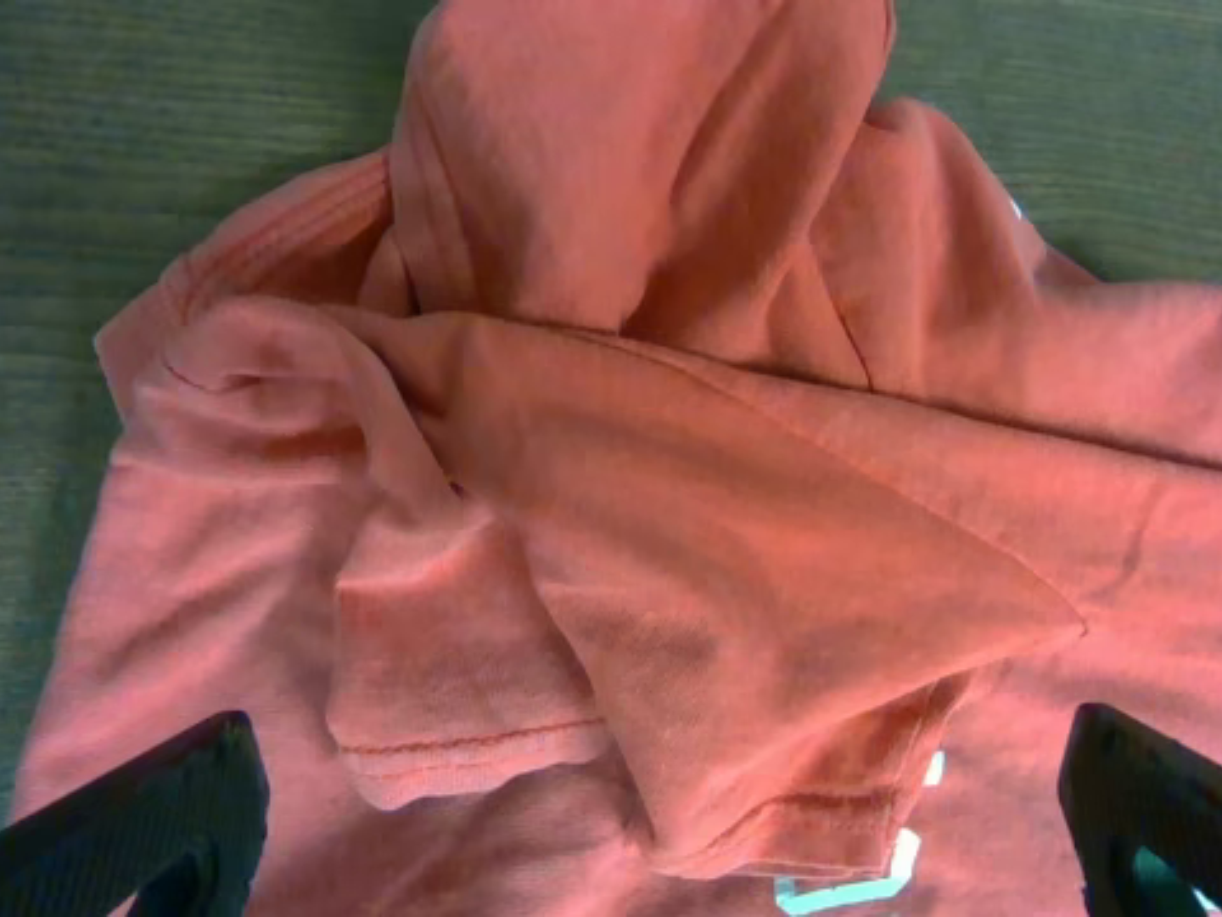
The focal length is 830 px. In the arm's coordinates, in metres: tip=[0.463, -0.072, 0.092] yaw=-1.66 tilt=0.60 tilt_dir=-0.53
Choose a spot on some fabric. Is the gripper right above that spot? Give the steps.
Fabric: pixel (670, 492)
Spot straight below the gripper: (560, 656)
Gap right in the image ≈ 0.019 m
Gap up in the image ≈ 0.033 m
Image right, in the arm's axes = (cos(yaw), sin(yaw)) = (cos(-1.66), sin(-1.66)) = (-0.089, -0.996)
Image up, in the arm's axes = (-sin(yaw), cos(yaw)) = (0.996, -0.089)
Move = gap right × image right + gap up × image up = 0.019 × (-0.089, -0.996) + 0.033 × (0.996, -0.089) = (0.031, -0.022) m
Target = tip + move = (0.463, -0.072) + (0.031, -0.022) = (0.494, -0.094) m
Length of the move = √(0.031² + (-0.022)²) = 0.038 m
Lined up (within 0.02 m)? 0.038 ≥ 0.02, so no
